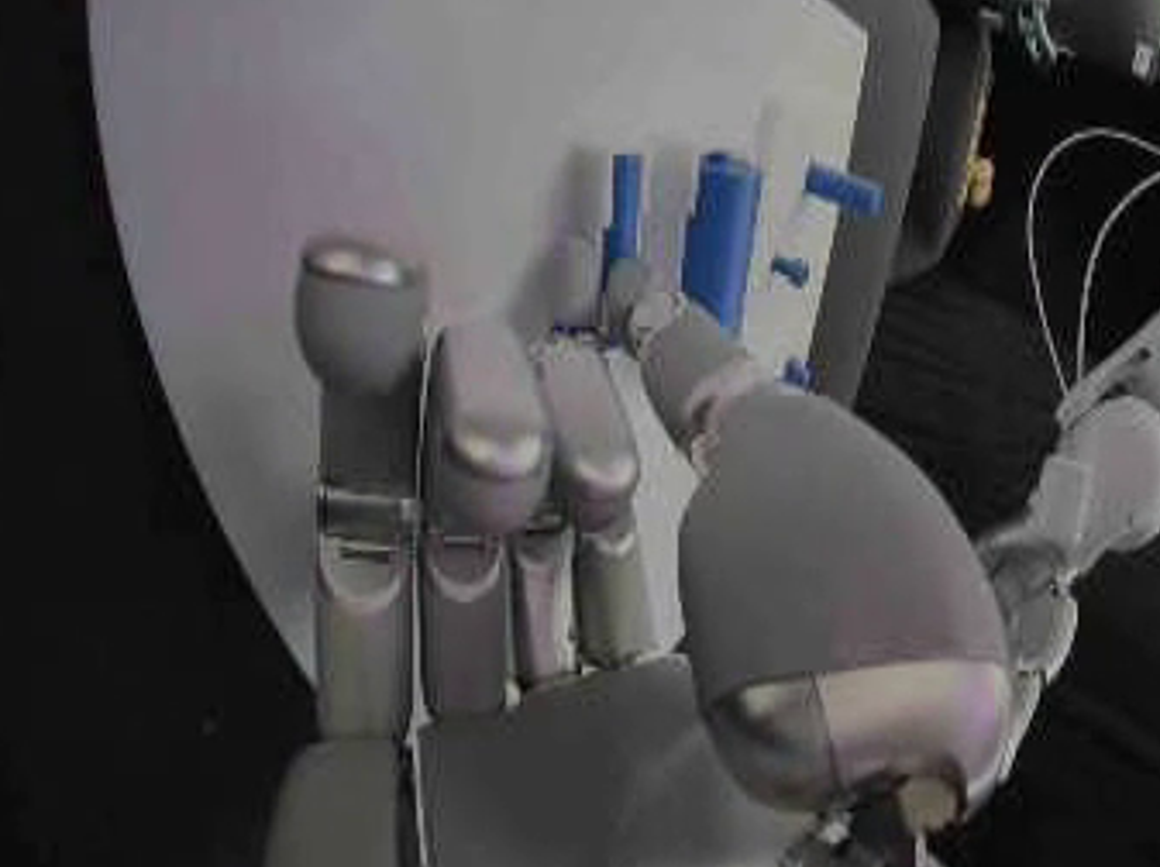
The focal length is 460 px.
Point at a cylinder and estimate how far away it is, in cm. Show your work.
Location: (721, 228)
Edge pixels: (685, 236), (753, 245)
Apparent span = sqrt((753 - 685)**2 + (245 - 236)**2) = 69 px
True span ~ 2.5 cm
Distance from the camera = focal length * true span / apparent span = 460 * 2.5 / 69 = 16.7 cm
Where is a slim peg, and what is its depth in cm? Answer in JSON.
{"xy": [624, 197], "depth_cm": 12.7}
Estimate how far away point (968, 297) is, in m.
2.630
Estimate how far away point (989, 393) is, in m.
1.854
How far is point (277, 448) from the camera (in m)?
0.085
